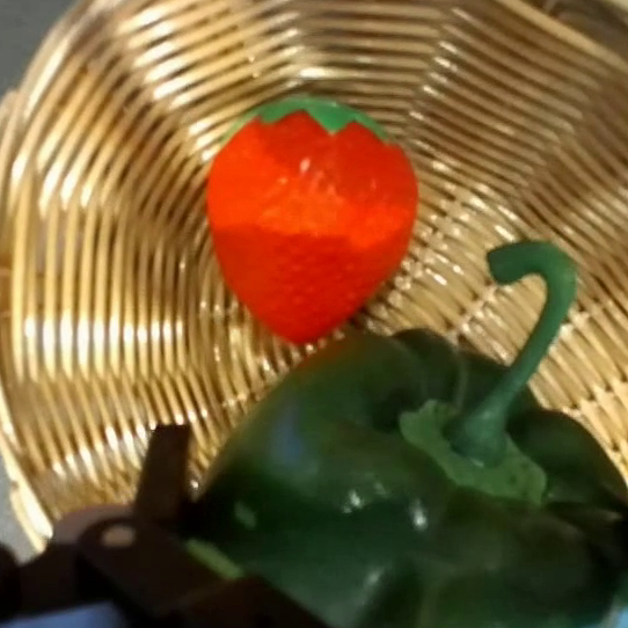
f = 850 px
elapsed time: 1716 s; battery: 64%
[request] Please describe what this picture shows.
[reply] A red strawberry and a green bell pepper, both toy-like, are seen with a woven basket, with part of a dark gripper at the lower left.
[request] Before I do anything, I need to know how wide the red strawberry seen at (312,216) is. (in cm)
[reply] 4.4 centimeters
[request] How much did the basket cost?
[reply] I can't tell the basket's price from a photo.
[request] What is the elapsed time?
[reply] The elapsed time is 1716 s.
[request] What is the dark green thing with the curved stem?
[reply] A green bell pepper.
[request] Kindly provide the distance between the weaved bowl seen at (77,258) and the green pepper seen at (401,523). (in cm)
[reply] 9.5 centimeters
